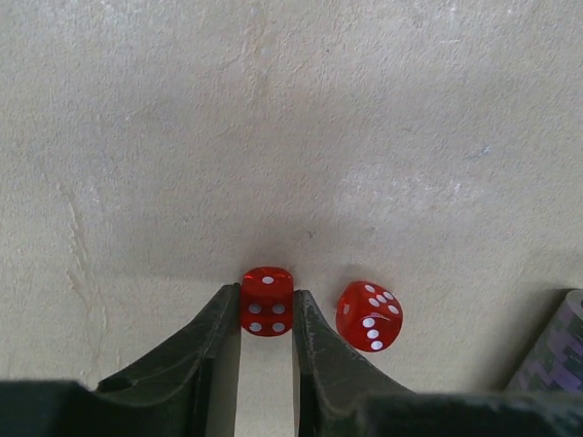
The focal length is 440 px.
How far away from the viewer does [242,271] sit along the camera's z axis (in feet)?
0.514

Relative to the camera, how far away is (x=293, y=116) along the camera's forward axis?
0.433 feet

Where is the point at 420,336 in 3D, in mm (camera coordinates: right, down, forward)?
(50, 46, 173)

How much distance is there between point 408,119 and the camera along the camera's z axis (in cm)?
13.3

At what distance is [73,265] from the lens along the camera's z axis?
15.3 cm

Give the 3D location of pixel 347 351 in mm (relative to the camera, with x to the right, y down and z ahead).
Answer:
(11, 27, 89)

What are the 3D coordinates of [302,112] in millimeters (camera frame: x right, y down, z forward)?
(3, -31, 131)

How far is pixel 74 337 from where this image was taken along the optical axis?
169 mm

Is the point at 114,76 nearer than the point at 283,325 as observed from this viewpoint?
No

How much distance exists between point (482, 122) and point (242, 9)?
0.078 meters

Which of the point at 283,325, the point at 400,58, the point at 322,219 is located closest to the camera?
the point at 283,325

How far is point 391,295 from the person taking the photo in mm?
159

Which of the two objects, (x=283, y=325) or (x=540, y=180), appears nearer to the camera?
(x=283, y=325)

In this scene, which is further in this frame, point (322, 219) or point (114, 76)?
point (322, 219)

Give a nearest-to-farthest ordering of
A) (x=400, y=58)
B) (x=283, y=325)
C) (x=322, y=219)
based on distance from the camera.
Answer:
1. (x=283, y=325)
2. (x=400, y=58)
3. (x=322, y=219)

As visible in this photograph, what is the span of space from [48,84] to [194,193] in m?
0.051

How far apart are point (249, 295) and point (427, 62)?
86 mm

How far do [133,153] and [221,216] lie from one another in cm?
3.4

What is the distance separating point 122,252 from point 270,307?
0.063m

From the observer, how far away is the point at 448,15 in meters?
0.120

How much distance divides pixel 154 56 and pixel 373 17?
61 millimetres

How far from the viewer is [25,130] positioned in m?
0.131

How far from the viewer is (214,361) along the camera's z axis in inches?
3.33
